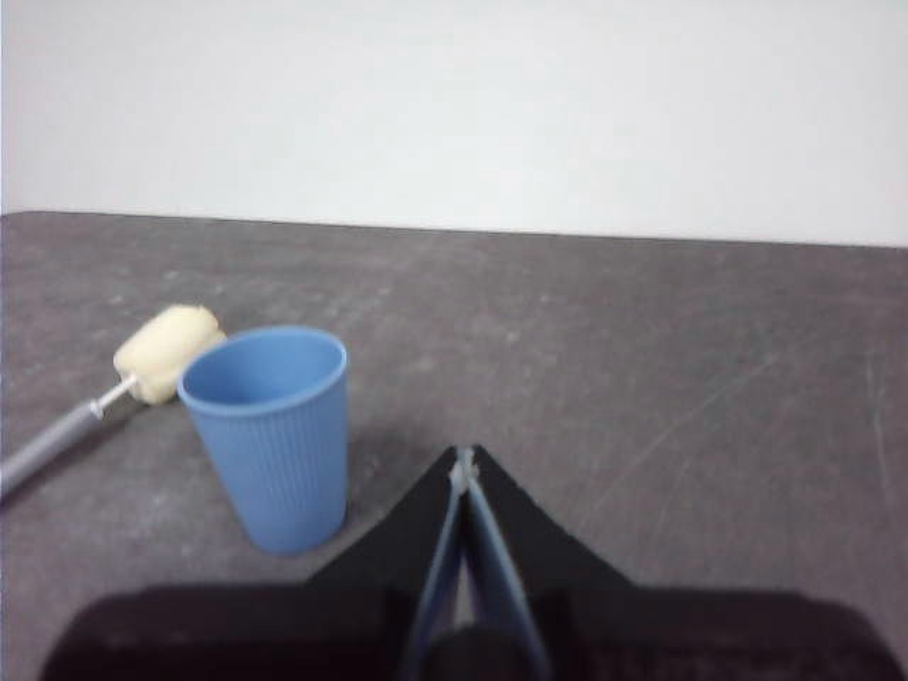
### Moving a pointer leftward across the image, is the blue cup reached after the handle?
no

### Which way, left or right, should you tell someone standing behind the camera and facing the same way to turn so the handle is straight ahead?
left

### Splitting the image down the middle and listing items per half, on which half's list, right or left, does the blue cup not appear?
right

